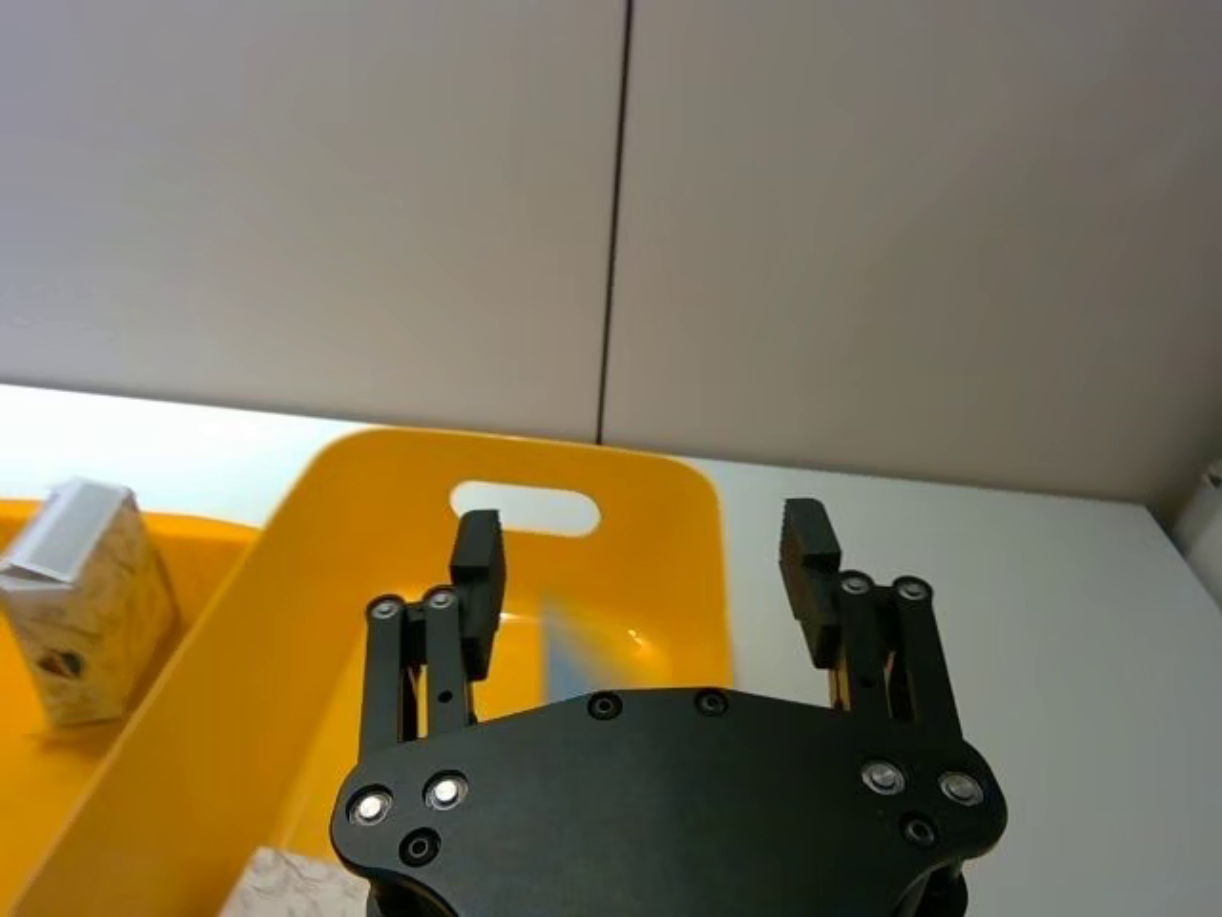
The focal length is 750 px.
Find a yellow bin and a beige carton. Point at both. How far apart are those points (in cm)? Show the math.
Yellow bin: at (231, 763), depth ≈ 29.3 cm
Beige carton: at (86, 600), depth ≈ 31.6 cm
Offset in the image plane ≈ 9.5 cm
Depth offset = 31.6 - 29.3 = 2.3 cm
Total distance = √(offset in the image plane² + depth offset²) = √(9.5² + 2.3²) = 9.8 cm
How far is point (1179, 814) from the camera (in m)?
0.343
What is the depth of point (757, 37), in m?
0.369
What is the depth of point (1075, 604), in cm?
44.4
